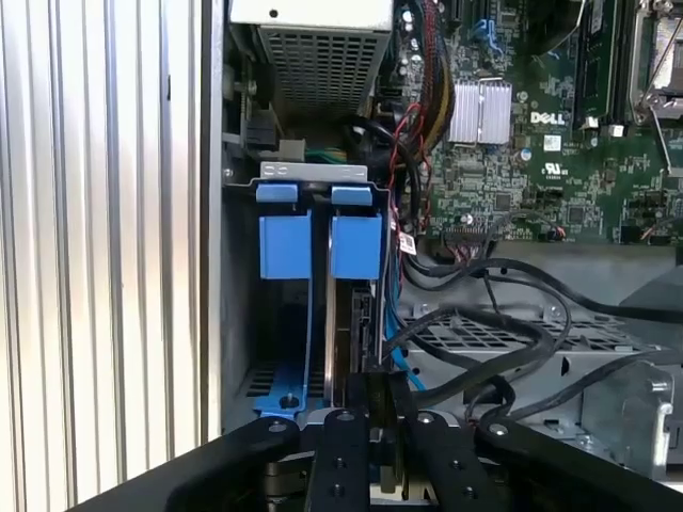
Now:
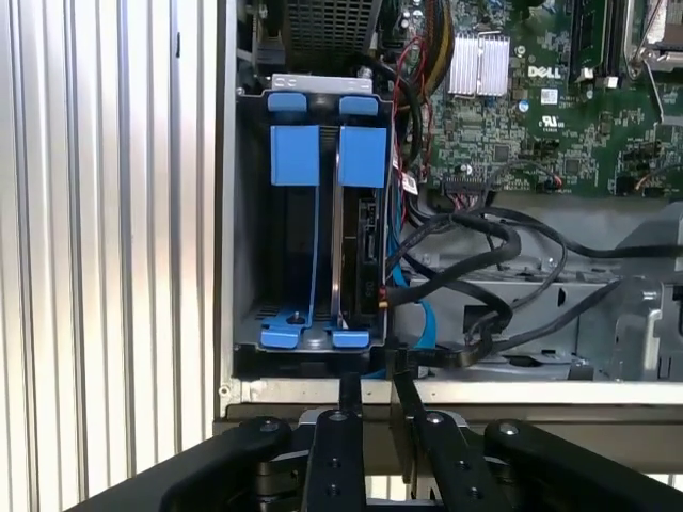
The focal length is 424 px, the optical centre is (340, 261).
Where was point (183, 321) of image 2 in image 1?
[175, 373]
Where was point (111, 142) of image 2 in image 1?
[100, 191]
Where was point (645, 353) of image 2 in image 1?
[655, 449]
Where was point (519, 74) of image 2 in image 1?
[521, 120]
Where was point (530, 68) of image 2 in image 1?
[533, 114]
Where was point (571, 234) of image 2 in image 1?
[575, 282]
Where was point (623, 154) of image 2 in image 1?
[629, 201]
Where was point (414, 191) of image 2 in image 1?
[413, 250]
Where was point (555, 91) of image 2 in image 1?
[558, 137]
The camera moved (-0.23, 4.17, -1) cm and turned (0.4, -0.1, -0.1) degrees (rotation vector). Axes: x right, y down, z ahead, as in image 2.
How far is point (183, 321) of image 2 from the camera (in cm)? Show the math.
In image 1: (175, 373)
Lens distortion: small
Without the rotation = (175, 373) rotated by (-0.4, 0.1, 0.1) degrees = (175, 376)
Shift in y = 376 - 321 = 55 px
Pixels from centre = 376 - 261 = 115 px
Depth = (focal length * move down - pixels from centre * move ahead) / shift = (424 * 4.17 - 115 * (-1)) / 55 = (1768.08 - (-115)) / 55 = 1883.08 / 55 = 34.2 cm
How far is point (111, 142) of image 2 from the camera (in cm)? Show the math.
In image 1: (100, 191)
Lens distortion: small
Without the rotation = (100, 191) rotated by (-0.4, 0.1, 0.1) degrees = (101, 194)
Shift in y = 194 - 142 = 52 px
Pixels from centre = 194 - 261 = -67 px
Depth = (focal length * move down - pixels from centre * move ahead) / shift = (424 * 4.17 - (-67) * (-1)) / 52 = (1768.08 - 67) / 52 = 1701.08 / 52 = 32.7 cm
